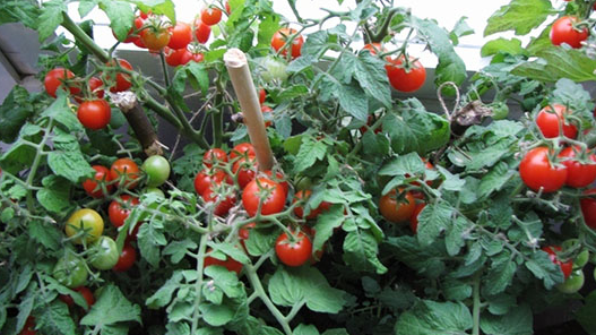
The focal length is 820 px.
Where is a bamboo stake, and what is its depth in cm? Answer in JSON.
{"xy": [249, 105], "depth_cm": 54.6}
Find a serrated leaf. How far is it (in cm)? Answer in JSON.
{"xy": [520, 15], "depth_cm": 66.3}
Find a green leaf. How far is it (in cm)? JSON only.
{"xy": [559, 66], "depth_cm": 56.5}
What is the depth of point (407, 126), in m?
0.575
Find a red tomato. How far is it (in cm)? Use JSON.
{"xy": [542, 171], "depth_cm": 52.9}
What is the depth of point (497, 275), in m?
0.563
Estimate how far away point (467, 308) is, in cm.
57.7
